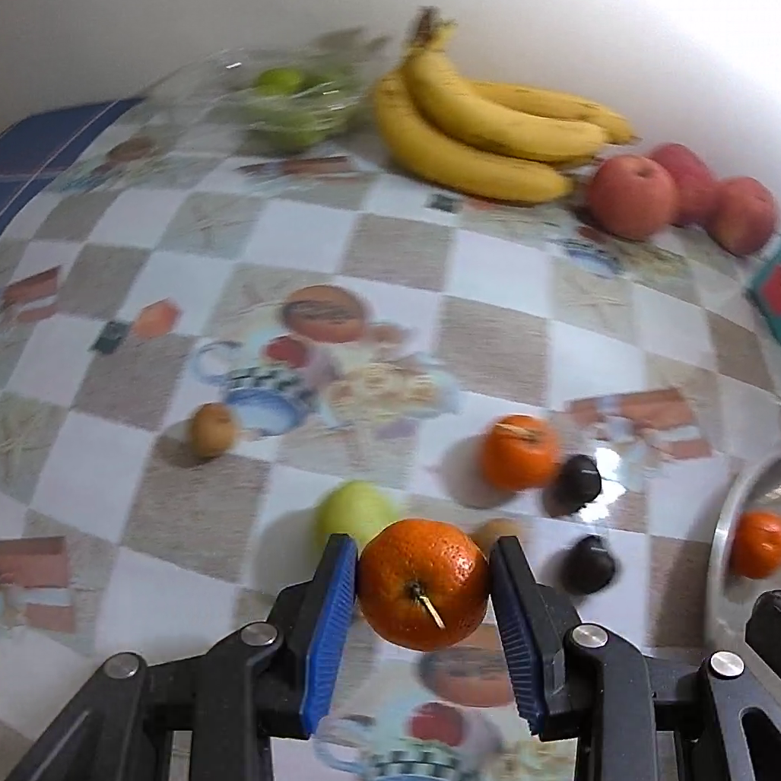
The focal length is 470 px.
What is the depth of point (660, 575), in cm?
21.3
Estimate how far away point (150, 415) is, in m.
0.216
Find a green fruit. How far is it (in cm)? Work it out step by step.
Position in the image: (357, 507)
Endpoints: (315, 545), (380, 491)
Apparent size = sqrt((380 - 315)**2 + (545 - 491)**2) = 85 px
True size ~ 3.4 cm
Depth = focal length * true size / apparent size = 470 * 3.4 / 85 = 18.8 cm
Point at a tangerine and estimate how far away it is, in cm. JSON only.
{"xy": [420, 579], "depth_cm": 11.1}
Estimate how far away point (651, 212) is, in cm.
28.8
